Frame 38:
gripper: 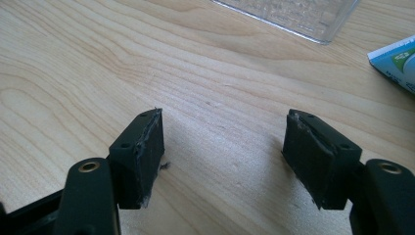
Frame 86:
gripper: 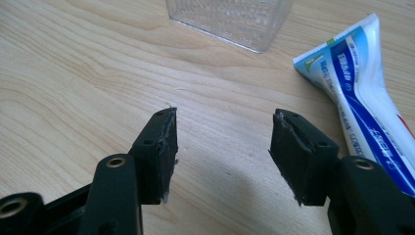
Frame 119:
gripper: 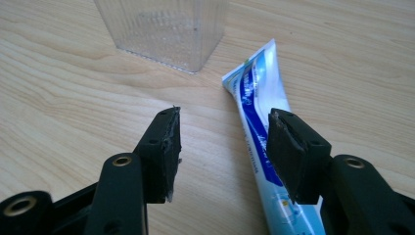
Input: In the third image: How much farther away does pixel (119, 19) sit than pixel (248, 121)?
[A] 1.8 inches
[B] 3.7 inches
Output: A
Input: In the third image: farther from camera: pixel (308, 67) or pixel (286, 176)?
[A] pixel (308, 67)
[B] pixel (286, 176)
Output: A
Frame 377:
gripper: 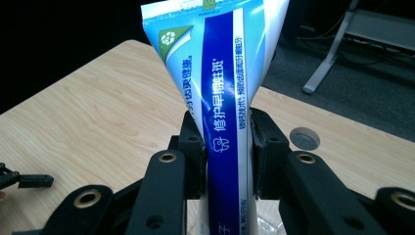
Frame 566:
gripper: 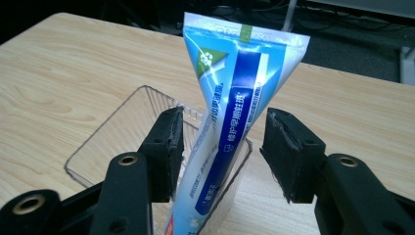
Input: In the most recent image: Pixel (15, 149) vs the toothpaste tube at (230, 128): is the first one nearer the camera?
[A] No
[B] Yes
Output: A
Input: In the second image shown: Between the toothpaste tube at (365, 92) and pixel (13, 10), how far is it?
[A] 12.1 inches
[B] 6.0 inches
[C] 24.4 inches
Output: A
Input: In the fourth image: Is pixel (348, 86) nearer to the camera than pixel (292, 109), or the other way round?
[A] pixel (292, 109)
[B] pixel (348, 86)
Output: A
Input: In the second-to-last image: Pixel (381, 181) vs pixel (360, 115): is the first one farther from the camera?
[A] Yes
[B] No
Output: B
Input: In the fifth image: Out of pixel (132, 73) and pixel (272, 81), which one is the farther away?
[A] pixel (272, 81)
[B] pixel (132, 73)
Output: B
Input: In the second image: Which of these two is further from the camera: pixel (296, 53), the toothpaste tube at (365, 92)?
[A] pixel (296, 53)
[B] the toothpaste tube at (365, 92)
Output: A
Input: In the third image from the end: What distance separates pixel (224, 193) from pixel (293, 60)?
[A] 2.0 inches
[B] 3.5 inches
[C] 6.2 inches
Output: C
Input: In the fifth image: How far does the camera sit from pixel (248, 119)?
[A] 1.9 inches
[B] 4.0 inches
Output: B
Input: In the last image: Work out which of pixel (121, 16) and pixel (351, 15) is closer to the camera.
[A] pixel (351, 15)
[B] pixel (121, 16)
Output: B
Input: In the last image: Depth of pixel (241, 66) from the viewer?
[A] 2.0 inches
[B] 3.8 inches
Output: B
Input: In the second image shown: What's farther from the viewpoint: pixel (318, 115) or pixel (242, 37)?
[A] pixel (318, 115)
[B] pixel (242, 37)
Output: B
